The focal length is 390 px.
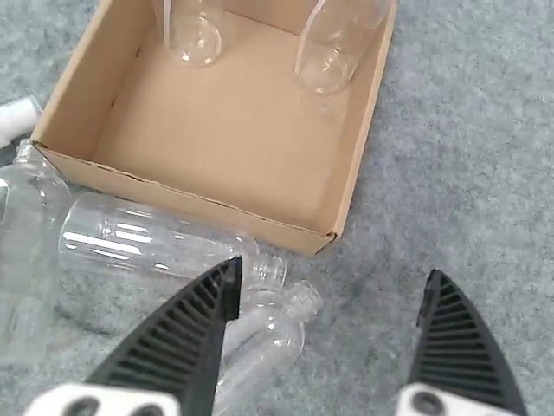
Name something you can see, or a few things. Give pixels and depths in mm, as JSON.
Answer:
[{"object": "box", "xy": [173, 195], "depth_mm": 200}]

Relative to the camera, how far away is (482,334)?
3.68 inches

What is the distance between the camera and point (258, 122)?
272 mm

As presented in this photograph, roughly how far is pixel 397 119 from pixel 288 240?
133mm

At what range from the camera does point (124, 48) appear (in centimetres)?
24.9

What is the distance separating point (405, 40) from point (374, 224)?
0.157m

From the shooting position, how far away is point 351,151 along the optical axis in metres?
0.219

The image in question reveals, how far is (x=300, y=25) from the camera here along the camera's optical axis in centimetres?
28.3

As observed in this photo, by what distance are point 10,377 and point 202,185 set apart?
0.468 feet

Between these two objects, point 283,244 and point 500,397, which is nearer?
point 500,397

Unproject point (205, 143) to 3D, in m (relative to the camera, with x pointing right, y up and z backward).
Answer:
(-0.053, 0.044, -0.261)

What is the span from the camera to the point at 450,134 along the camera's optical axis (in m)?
0.286

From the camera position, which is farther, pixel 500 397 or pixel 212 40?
pixel 212 40

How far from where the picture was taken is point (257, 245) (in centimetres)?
23.4

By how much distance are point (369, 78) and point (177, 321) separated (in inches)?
7.45

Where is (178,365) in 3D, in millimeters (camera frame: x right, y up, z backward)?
(-24, -35, -89)

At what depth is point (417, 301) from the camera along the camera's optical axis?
0.235 metres

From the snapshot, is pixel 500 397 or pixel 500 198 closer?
pixel 500 397
